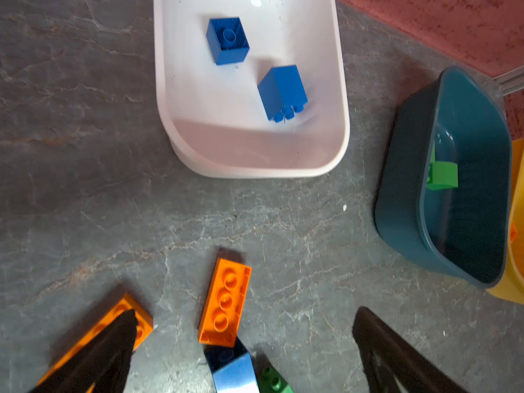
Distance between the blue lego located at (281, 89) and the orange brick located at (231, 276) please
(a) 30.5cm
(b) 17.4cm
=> b
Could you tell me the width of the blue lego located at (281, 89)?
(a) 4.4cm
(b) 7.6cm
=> a
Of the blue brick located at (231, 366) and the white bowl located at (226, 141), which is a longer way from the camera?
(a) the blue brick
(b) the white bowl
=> b
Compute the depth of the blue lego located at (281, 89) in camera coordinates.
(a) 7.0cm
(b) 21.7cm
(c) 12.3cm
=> b
